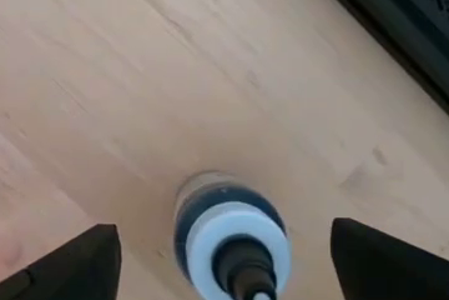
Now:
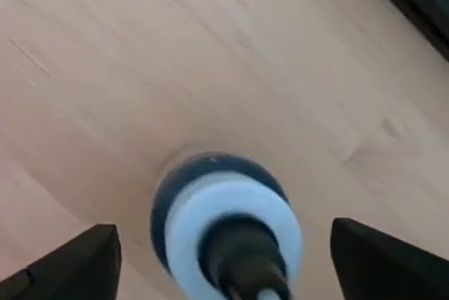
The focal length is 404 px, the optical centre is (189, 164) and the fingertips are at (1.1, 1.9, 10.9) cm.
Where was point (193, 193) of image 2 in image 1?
[206, 211]
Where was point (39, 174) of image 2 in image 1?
[73, 192]
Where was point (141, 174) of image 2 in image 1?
[162, 193]
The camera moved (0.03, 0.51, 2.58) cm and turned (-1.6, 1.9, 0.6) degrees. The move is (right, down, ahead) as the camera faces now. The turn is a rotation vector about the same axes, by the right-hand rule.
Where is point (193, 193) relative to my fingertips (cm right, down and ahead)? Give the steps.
In image 1: (206, 211)
Lens distortion: small
Corrected for the turn = (206, 211) rotated by (1.6, -1.9, -0.6) degrees = (193, 199)
Shift in y = 199 - 193 = 6 px, too small to triangulate
Estimated depth ≈ 7.9 cm
Right of the camera = (x - centre x) · depth / focal length = (193 - 189) · 7.9 / 404 = 0.1 cm
Down from the camera = (y - centre y) · depth / focal length = (193 - 164) · 7.9 / 404 = 0.6 cm
Offset = (right, down, depth) - fingertips = (0.1, 0.6, 7.9) - (1.1, 1.9, 10.9) = (-1.0, -1.3, -3.0) cm
If I closed now, would that point be between the fingertips? no
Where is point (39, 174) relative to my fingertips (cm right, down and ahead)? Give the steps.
In image 1: (73, 192)
Lens distortion: small
Corrected for the turn = (73, 192) rotated by (1.6, -1.9, -0.6) degrees = (59, 182)
Shift in x = 59 - 39 = 20 px
Pixels from centre = 59 - 189 = -130 px
Depth = (focal length · move right - pixels from centre · move ahead) / shift = (404 · 0.03 - (-130) · 2.58) / 20 = (12.12 - (-335.4)) / 20 = 347.52 / 20 = 17.4 cm
Right of the camera = (x - centre x) · depth / focal length = (39 - 189) · 17.4 / 404 = -6.5 cm
Down from the camera = (y - centre y) · depth / focal length = (174 - 164) · 17.4 / 404 = 0.4 cm
Offset = (right, down, depth) - fingertips = (-6.5, 0.4, 17.4) - (1.1, 1.9, 10.9) = (-7.6, -1.5, 6.5) cm
If I closed now, would that point be between the fingertips? no
